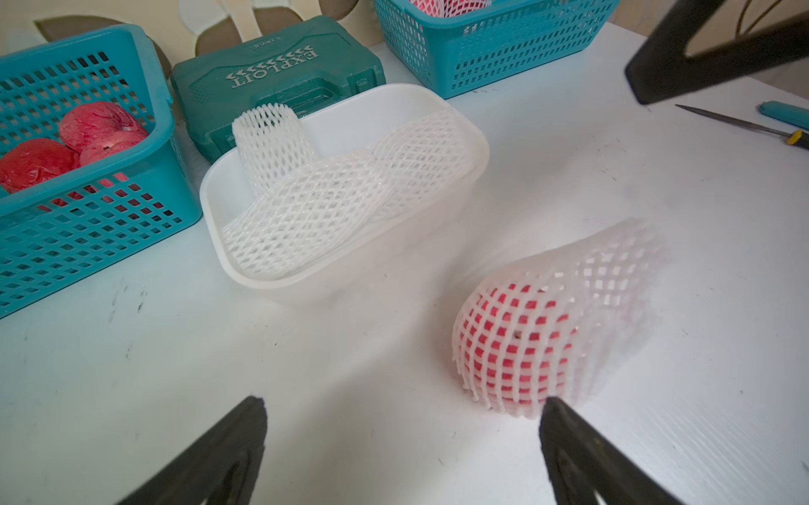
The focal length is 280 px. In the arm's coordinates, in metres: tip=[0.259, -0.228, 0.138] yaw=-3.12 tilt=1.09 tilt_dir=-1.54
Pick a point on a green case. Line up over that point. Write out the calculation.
Green case: pixel (307, 65)
Where the gripper would land: (407, 438)
Gap right in the picture ≈ -0.124 m
Gap up in the picture ≈ 0.378 m
Picture right, in the arm's axes = (cos(yaw), sin(yaw)) = (cos(-3.12), sin(-3.12)) = (-1.000, -0.022)
Picture up, in the arm's axes = (-sin(yaw), cos(yaw)) = (0.022, -1.000)
Move = gap right × picture right + gap up × picture up = -0.124 × (-1.000, -0.022) + 0.378 × (0.022, -1.000) = (0.132, -0.375) m
Goal = tip + move = (0.259, -0.228) + (0.132, -0.375) = (0.391, -0.603) m
Distance to move = √(0.132² + (-0.375)²) = 0.398 m
Lined up before moving (within 0.02 m)? 0.398 ≥ 0.02, so no
